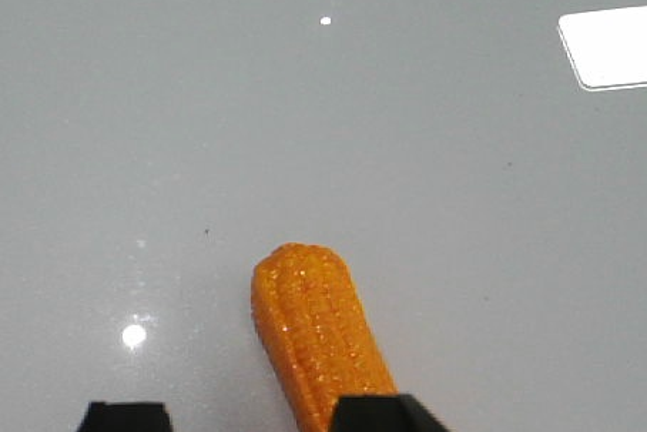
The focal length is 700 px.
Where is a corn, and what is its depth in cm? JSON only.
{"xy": [307, 311], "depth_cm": 28.9}
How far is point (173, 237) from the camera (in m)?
0.374
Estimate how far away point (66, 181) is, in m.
0.407
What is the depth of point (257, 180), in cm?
38.9
